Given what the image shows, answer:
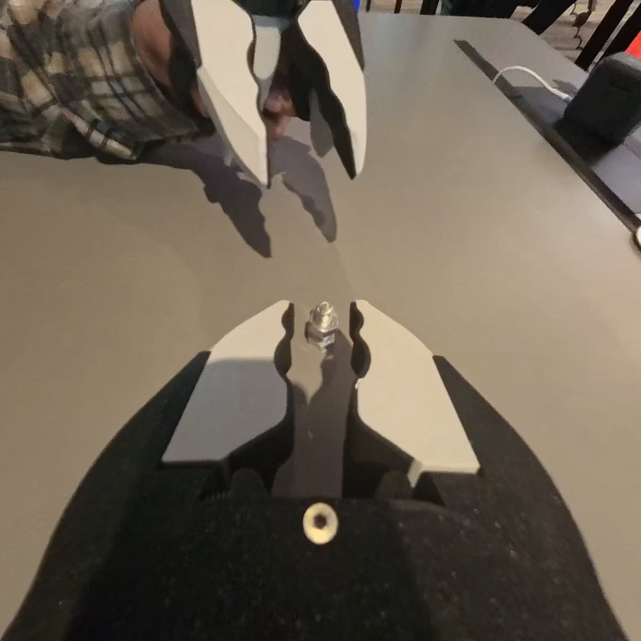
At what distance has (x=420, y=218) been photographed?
0.256m

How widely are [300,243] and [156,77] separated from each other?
6.37 inches

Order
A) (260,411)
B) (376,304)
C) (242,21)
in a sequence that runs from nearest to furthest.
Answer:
1. (260,411)
2. (242,21)
3. (376,304)

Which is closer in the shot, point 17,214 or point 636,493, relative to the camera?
point 636,493

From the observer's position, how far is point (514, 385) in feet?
0.598

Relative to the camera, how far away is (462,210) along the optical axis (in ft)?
0.870

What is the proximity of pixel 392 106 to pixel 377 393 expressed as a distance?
0.400m

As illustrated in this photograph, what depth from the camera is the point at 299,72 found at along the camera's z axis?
0.589 feet

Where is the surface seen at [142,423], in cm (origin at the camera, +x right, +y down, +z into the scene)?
(-4.3, 2.5, 7.0)

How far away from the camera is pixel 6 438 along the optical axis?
5.89 inches

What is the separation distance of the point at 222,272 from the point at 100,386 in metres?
0.102

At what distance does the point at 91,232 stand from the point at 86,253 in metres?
0.021

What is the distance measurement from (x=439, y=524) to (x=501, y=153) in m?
0.391

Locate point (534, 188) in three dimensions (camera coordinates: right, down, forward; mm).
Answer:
(217, -133, 289)

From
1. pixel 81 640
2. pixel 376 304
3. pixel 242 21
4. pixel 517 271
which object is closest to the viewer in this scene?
pixel 81 640

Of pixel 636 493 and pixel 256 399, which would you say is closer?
pixel 256 399

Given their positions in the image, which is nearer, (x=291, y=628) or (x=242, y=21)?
(x=291, y=628)

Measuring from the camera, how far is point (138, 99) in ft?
0.762

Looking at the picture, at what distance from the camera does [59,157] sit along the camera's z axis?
26.8 centimetres

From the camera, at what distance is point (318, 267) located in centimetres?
22.0

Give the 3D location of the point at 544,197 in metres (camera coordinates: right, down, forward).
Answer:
(0.222, -0.122, 0.283)

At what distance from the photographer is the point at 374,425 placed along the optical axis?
0.229 feet
